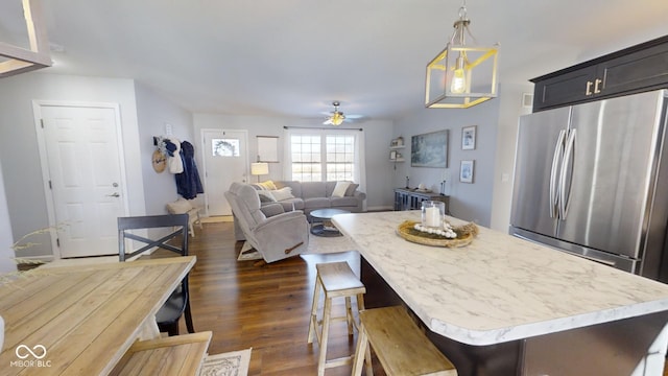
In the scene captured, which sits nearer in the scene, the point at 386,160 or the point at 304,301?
the point at 304,301

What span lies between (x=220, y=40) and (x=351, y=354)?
2740mm

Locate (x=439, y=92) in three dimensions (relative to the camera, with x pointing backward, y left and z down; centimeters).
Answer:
(-376, -163, -147)

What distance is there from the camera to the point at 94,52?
2.41 meters

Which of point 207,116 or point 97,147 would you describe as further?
point 207,116

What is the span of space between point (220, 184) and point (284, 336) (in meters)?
4.72

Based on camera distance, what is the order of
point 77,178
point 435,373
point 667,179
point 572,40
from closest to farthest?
point 435,373 → point 667,179 → point 572,40 → point 77,178

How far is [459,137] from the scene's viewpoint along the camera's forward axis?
13.7 feet

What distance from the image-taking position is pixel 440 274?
94 centimetres

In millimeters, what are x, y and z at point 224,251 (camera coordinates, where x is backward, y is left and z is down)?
(-3643, 1624, 940)

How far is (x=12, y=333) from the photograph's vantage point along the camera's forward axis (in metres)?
0.81

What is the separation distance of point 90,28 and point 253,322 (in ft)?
8.96

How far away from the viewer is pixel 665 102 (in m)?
1.60

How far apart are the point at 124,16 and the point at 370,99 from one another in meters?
3.29

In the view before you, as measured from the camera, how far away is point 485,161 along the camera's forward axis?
12.1ft

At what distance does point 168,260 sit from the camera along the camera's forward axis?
4.64 ft

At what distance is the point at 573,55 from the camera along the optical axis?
7.97ft

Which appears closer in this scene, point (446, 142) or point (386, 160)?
point (446, 142)

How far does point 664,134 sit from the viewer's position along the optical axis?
1.61m

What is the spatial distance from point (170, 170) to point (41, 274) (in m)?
3.18

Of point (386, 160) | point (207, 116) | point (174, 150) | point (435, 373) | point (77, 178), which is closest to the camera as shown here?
point (435, 373)

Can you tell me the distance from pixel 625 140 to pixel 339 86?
2860 millimetres

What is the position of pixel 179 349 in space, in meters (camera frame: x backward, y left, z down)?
(-1.02, 0.65, 0.67)
